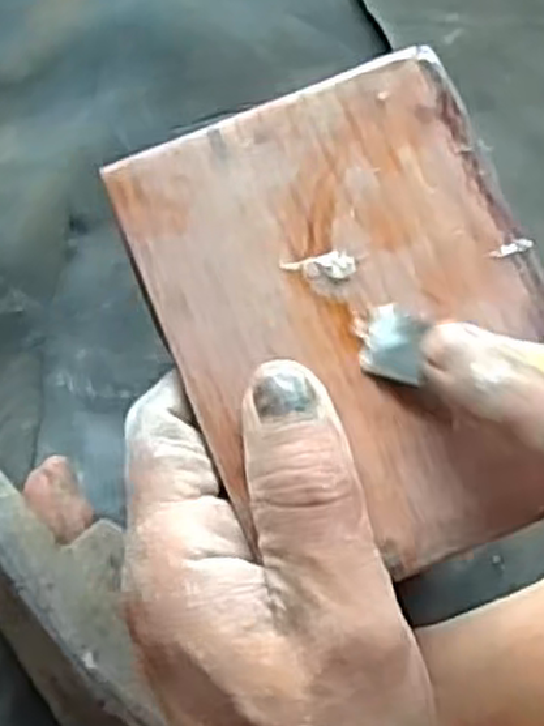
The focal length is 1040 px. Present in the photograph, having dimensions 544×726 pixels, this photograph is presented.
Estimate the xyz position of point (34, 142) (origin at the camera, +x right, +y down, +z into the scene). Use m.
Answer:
(-0.121, -0.112, 0.528)

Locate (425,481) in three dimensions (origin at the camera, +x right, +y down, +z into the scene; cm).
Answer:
(3.7, 2.8, 25.2)

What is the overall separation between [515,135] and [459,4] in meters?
0.077

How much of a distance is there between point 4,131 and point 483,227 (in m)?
0.339

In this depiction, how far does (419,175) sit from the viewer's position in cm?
26.5

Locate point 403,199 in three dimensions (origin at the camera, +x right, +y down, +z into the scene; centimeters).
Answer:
(3.3, -4.2, 26.4)

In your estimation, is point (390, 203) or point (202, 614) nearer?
point (202, 614)

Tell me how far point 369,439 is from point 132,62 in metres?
0.349

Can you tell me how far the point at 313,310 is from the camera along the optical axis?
25.8 cm

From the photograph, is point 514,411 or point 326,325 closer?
point 514,411

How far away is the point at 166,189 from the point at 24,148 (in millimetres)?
291

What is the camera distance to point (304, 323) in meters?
0.258

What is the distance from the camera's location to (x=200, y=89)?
53.3cm

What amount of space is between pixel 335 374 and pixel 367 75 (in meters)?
0.079

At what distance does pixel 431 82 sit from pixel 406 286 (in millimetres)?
55

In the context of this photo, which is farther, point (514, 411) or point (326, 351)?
point (326, 351)

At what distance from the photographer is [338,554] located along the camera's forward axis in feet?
0.746

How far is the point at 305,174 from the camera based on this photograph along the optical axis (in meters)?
0.263

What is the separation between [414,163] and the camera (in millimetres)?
266

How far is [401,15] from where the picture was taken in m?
0.546

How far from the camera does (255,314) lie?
0.258 metres
